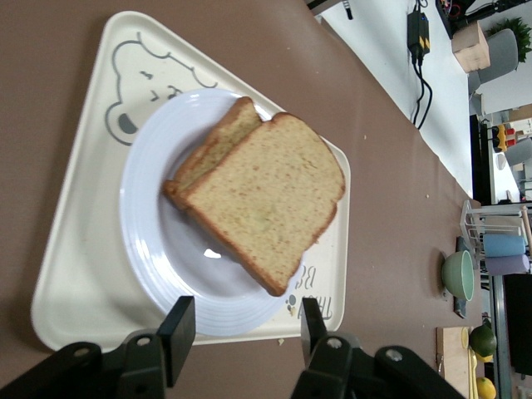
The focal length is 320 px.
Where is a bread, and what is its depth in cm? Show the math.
Location: (267, 201)
Edges: (230, 151), (318, 238)
Span in pixels = sqrt((318 - 230)^2 + (238 - 151)^2) = 124 px
Actual span: about 10.9 cm
Depth = focal length * actual span / span in pixels = 320 * 10.9 / 124 = 28.1 cm
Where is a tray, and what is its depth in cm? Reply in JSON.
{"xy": [89, 298], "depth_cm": 22.8}
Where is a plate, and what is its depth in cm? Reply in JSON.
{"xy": [176, 259], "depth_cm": 26.7}
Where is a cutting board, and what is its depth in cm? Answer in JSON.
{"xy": [453, 352], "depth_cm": 84.9}
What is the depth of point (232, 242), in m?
0.256
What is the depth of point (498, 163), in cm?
195.5
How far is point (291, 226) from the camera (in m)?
0.280
